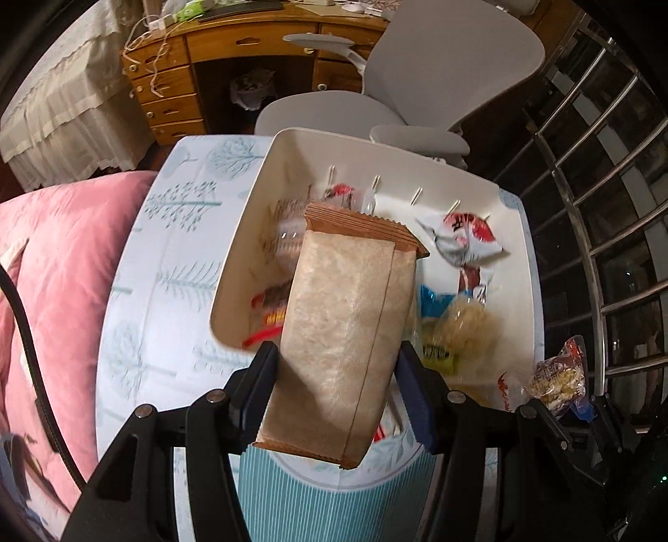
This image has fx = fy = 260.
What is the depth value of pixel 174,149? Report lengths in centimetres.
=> 34.3 centimetres
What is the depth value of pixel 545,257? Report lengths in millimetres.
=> 460 millimetres
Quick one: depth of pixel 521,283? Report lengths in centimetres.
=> 24.8 centimetres
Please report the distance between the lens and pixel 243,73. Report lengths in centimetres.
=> 102.2 centimetres
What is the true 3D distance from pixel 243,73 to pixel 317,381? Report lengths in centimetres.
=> 160.0 centimetres
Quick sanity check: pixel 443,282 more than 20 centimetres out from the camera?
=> yes
